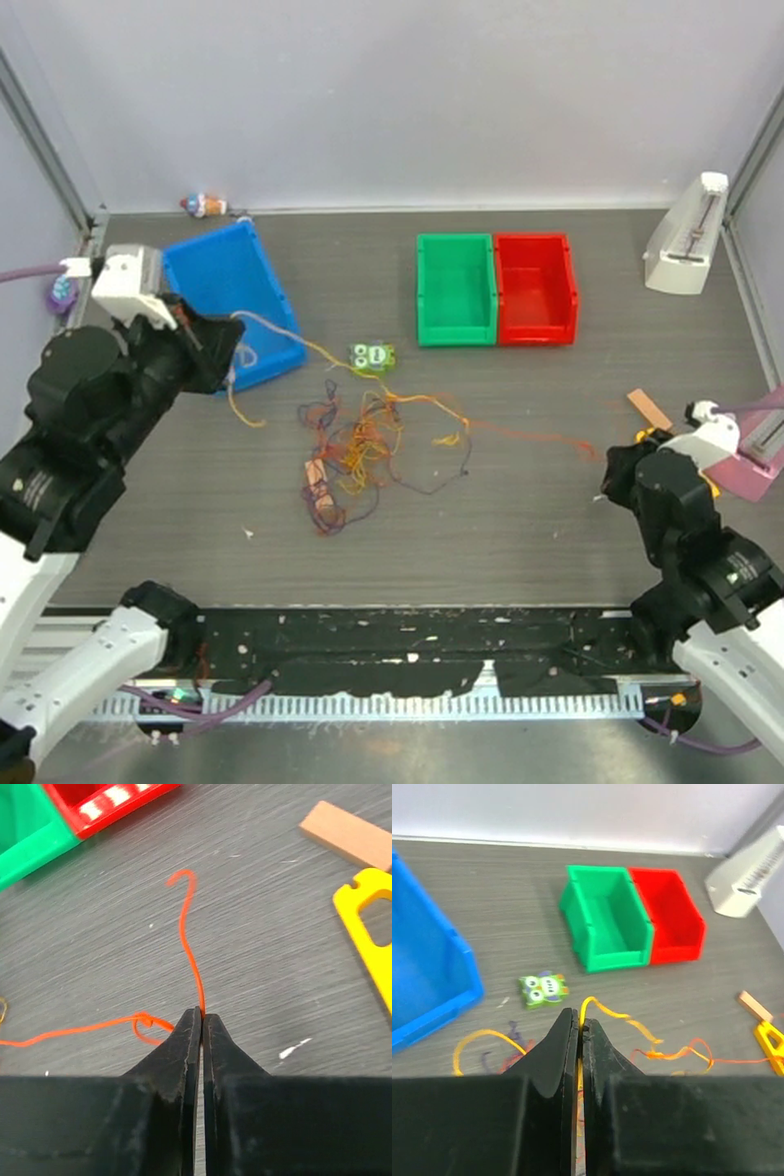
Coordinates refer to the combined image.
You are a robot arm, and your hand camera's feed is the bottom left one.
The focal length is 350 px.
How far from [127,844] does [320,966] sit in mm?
229

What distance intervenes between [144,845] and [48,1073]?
0.788ft

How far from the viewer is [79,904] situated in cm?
36.9

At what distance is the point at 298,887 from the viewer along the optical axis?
0.272m

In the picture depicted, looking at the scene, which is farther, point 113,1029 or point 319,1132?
point 113,1029

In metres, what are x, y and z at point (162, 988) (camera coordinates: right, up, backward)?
(-0.028, -0.007, -0.306)

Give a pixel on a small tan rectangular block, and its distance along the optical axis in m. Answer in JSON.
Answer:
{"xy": [354, 835], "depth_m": 0.247}

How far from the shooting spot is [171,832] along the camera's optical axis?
1.103 ft

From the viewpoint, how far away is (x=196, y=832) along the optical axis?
0.324 m

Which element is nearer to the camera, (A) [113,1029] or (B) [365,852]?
(B) [365,852]

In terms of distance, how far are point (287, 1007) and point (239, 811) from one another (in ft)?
0.586

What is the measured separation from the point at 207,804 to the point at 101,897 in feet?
0.446

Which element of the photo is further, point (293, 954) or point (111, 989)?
point (111, 989)

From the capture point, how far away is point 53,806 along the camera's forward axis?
1.081 feet

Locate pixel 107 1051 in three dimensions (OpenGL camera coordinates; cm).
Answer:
(-7.8, -6.4, -31.7)

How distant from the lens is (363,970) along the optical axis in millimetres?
239

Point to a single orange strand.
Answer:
(74, 1031)

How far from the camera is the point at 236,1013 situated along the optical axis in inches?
10.74

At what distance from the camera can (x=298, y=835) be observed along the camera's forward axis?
0.920ft
